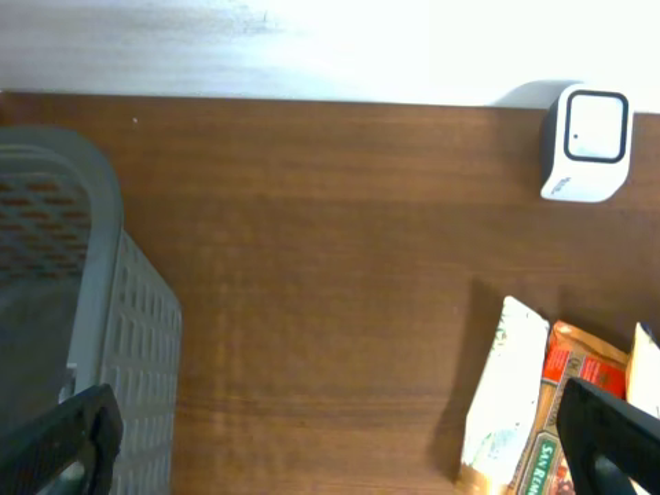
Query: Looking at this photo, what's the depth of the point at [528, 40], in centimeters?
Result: 51.0
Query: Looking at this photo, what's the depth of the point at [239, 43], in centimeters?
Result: 54.5
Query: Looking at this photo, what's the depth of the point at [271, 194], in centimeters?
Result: 59.4
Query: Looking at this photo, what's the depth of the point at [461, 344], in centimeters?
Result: 52.3
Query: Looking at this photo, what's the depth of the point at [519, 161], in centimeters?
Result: 59.8
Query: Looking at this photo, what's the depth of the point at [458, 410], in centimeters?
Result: 49.9
